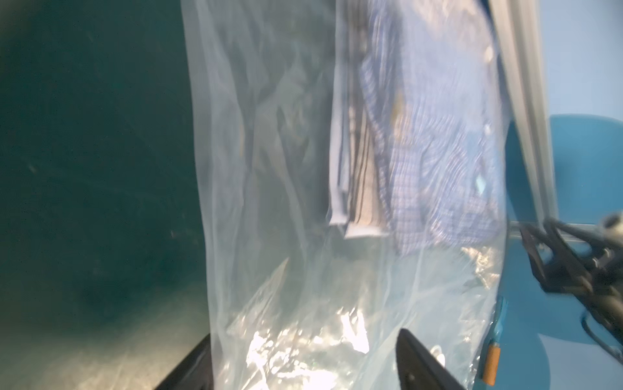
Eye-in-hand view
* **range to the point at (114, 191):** 3.8 inches
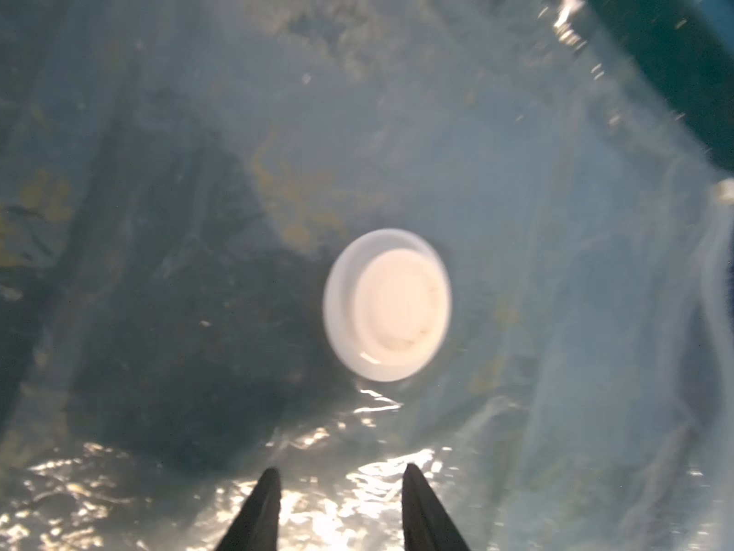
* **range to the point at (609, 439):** 7.6 inches
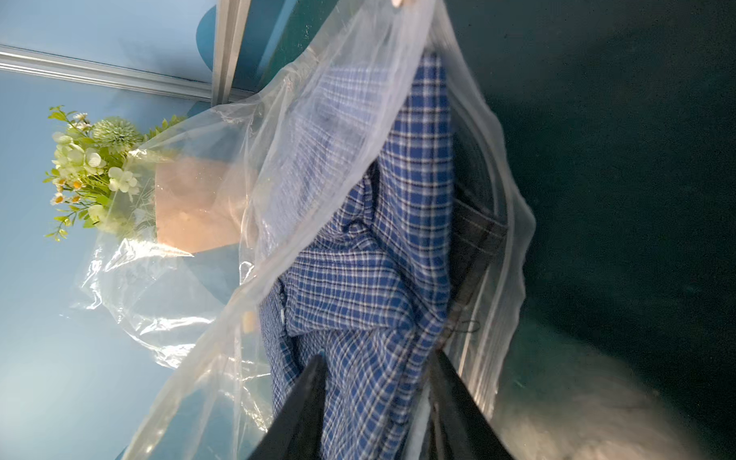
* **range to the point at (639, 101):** 3.1 inches
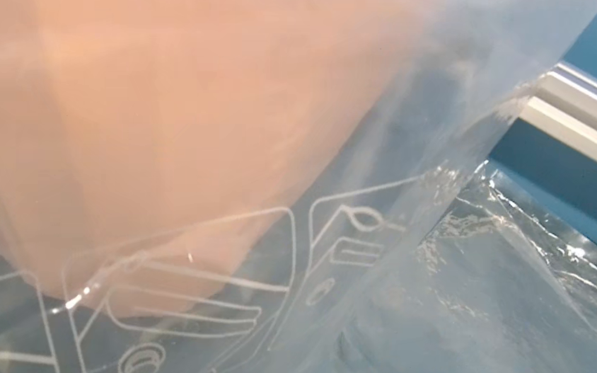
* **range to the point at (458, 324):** 11.4 inches
